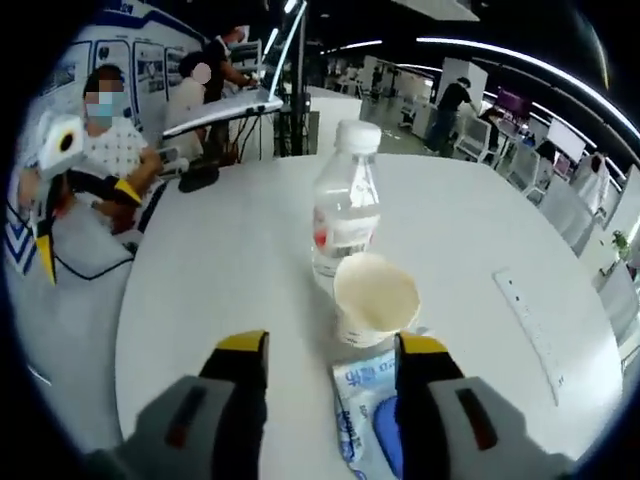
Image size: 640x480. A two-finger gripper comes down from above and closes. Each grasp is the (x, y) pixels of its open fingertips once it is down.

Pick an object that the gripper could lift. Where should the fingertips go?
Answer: [[318, 289], [416, 329]]

